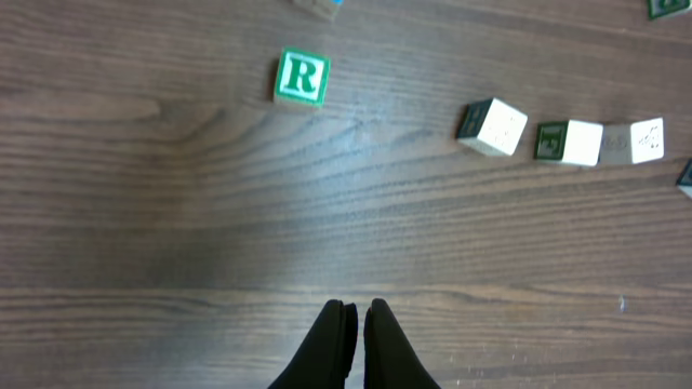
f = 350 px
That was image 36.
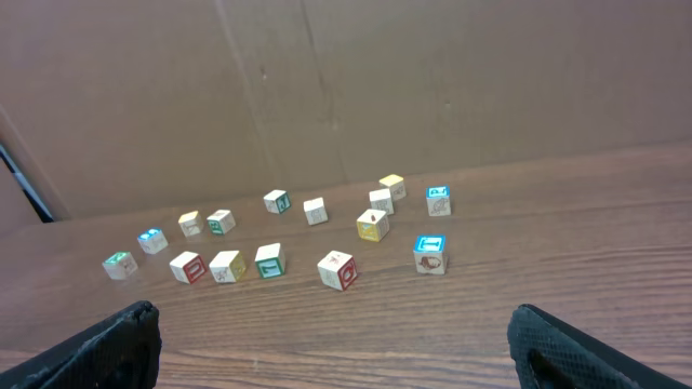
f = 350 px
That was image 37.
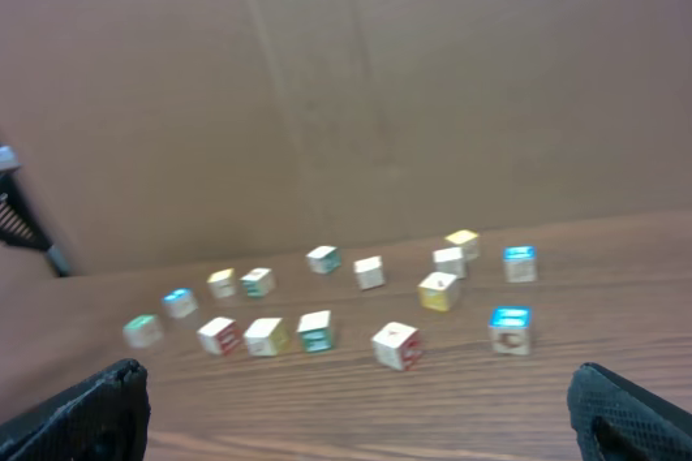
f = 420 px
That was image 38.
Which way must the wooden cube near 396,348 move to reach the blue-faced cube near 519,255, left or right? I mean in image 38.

Right

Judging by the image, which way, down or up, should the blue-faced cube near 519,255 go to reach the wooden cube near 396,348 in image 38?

Down

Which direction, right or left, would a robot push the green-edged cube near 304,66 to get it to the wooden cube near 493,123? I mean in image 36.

Right

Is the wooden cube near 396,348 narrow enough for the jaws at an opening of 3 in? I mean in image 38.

Yes

